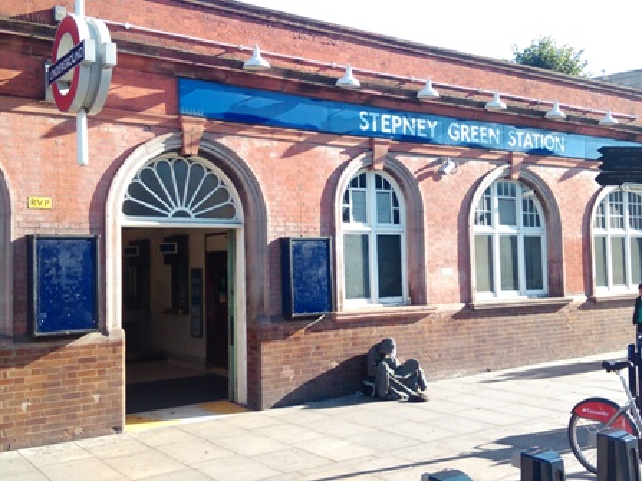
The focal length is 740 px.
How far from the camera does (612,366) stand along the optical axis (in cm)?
717

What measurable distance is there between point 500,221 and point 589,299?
2.71 metres

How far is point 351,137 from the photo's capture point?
11.5m

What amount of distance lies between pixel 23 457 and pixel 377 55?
7.99m

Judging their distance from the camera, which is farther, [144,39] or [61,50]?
[144,39]

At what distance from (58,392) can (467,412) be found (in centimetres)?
519

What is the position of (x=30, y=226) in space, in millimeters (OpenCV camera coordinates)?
(-3370, -167, 8615)

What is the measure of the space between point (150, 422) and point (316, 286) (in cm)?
296

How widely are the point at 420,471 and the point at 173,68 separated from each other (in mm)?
5946

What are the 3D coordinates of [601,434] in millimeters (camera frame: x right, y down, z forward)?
(1734, 1200, 4552)

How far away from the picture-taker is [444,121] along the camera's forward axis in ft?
41.8

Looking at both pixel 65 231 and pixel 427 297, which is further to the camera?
pixel 427 297

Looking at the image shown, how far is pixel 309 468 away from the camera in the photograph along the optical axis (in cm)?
735

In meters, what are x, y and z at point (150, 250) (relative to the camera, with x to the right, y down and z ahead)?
(-3.66, 0.22, 15.85)

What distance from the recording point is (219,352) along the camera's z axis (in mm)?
13497

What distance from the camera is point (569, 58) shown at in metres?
34.4

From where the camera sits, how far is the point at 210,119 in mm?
10009

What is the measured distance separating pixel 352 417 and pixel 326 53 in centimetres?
557

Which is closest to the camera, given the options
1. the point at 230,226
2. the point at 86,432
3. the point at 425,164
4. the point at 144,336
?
the point at 86,432

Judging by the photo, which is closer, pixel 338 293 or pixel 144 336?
pixel 338 293

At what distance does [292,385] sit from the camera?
34.7ft

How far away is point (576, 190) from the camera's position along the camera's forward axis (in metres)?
14.9

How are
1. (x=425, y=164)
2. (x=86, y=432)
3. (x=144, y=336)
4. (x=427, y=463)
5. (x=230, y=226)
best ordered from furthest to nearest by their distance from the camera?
(x=144, y=336) > (x=425, y=164) > (x=230, y=226) > (x=86, y=432) > (x=427, y=463)
